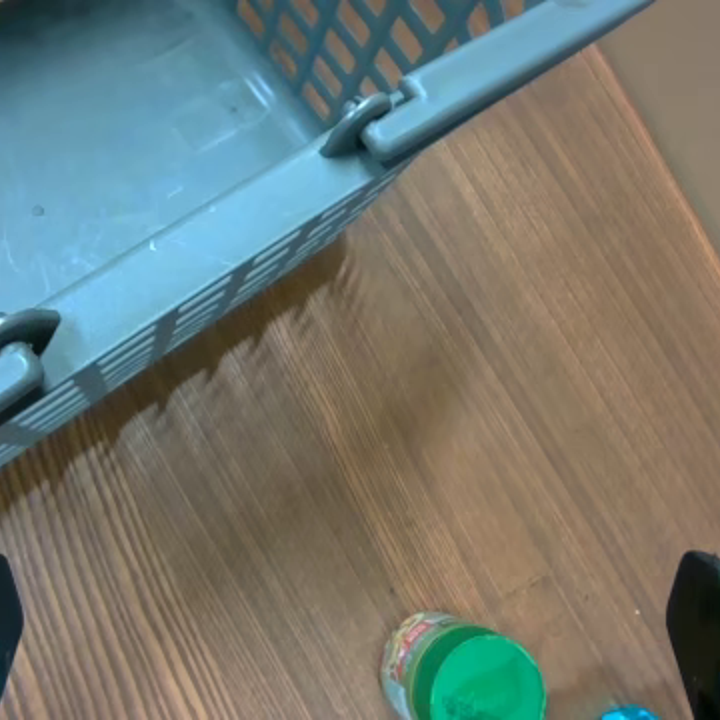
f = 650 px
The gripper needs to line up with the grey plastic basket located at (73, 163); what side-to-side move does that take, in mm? left: 167 mm
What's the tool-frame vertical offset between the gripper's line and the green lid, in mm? down: 227 mm
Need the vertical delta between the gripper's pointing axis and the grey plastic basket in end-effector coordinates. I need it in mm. up: 8 mm
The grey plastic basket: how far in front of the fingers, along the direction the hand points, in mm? ~333 mm
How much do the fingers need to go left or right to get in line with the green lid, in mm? right: 73 mm
